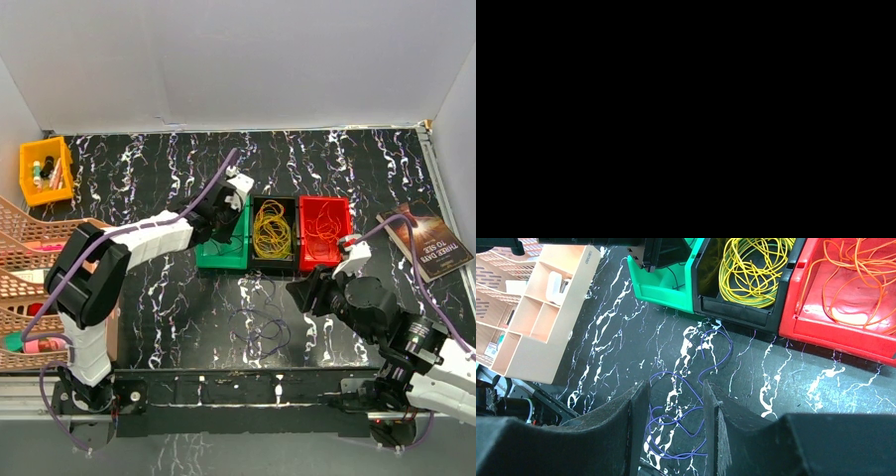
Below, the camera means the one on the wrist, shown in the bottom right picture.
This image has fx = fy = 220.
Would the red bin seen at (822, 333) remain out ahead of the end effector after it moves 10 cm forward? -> nope
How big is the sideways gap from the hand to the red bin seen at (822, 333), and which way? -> right: 15.1 cm
